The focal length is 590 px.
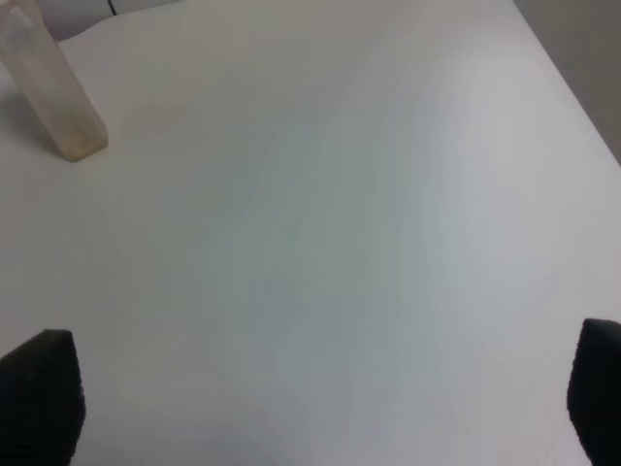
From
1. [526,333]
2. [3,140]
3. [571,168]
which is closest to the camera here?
[526,333]

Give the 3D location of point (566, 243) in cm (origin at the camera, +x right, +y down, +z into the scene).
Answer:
(18.1, 0.7, 42.6)

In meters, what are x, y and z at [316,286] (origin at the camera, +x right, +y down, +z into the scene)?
(0.003, 0.038, 0.422)

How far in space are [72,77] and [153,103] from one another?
0.290ft

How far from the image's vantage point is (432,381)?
371 millimetres

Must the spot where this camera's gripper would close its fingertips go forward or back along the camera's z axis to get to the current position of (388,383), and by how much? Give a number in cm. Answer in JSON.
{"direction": "forward", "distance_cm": 25.2}

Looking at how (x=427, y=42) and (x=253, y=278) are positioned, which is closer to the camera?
(x=253, y=278)

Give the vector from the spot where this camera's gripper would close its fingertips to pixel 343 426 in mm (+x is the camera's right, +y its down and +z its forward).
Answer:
(16, 86, 238)

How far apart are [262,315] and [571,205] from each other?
0.801ft

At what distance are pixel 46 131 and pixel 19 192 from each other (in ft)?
0.255

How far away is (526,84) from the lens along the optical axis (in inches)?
21.15

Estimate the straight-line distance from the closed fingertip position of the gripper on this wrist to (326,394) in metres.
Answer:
0.261

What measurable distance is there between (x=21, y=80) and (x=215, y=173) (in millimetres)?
166

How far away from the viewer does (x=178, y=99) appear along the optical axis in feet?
1.879

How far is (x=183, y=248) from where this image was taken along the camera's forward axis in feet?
1.497

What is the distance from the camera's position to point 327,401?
368 millimetres

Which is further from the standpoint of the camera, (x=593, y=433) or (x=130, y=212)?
(x=130, y=212)

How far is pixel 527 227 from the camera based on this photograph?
1.436 ft

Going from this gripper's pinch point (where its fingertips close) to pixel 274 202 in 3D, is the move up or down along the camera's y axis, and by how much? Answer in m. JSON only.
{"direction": "up", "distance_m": 0.055}

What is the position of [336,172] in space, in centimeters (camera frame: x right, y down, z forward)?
(2.0, -5.1, 49.2)

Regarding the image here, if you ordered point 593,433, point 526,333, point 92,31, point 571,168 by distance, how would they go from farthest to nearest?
1. point 92,31
2. point 571,168
3. point 526,333
4. point 593,433

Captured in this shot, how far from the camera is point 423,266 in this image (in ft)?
1.394

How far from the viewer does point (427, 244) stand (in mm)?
437

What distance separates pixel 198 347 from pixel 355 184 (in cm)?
18.1

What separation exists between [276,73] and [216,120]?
84 mm

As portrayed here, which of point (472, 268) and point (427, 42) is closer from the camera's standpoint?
point (472, 268)

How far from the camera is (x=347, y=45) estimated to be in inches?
23.70
